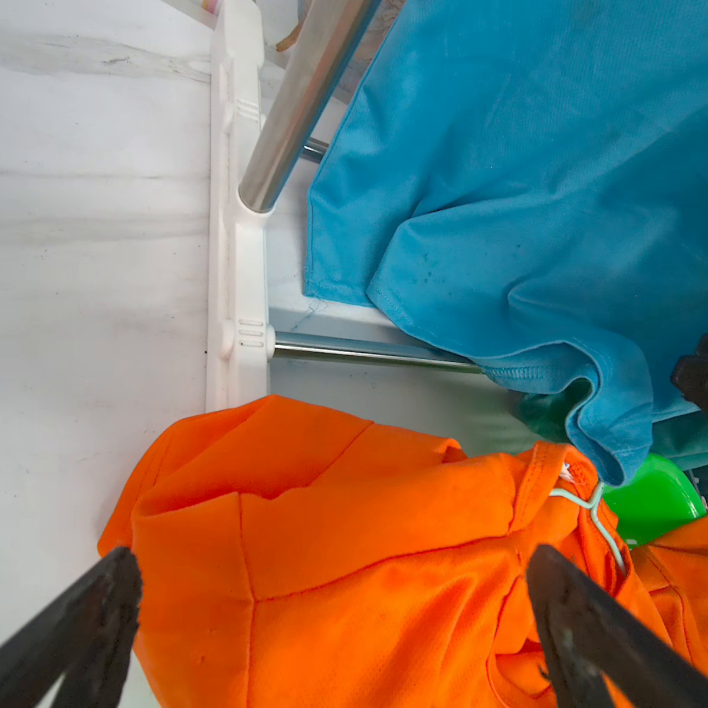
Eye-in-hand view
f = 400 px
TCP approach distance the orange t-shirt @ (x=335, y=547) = 2.9 centimetres.
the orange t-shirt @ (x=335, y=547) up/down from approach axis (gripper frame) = 2.9 centimetres down.
